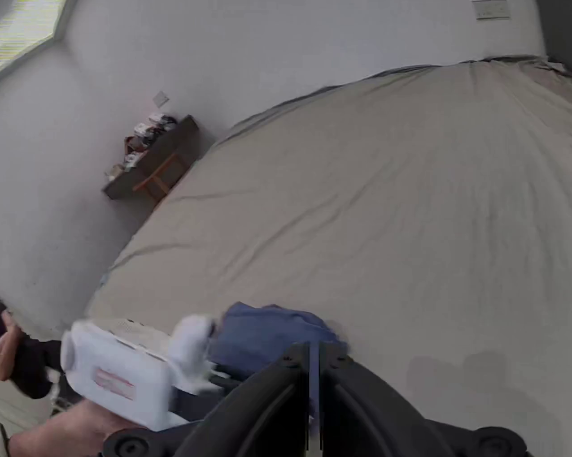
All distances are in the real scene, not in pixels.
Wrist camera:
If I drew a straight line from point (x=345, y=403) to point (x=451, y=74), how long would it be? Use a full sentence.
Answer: Taking depth into account, point (x=345, y=403) and point (x=451, y=74) are 120.0 cm apart.
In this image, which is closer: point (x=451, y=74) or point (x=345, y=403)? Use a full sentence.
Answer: Comparing how far point (x=451, y=74) and point (x=345, y=403) are from the camera, the nearer is point (x=345, y=403).
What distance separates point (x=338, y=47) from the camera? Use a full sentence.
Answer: Looking through the camera, point (x=338, y=47) is about 108.1 cm away.
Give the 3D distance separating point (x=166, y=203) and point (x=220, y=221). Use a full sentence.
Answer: The vector from point (x=166, y=203) to point (x=220, y=221) has a length of 62.3 cm.
